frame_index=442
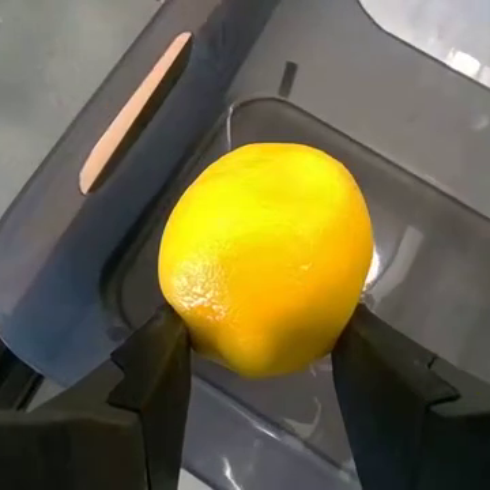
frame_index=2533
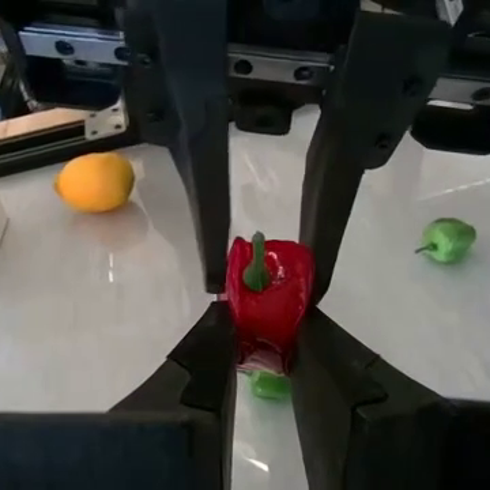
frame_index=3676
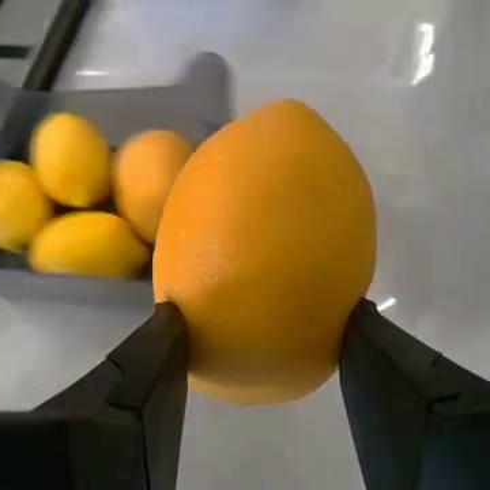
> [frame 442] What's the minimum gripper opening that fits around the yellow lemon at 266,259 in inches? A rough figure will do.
2
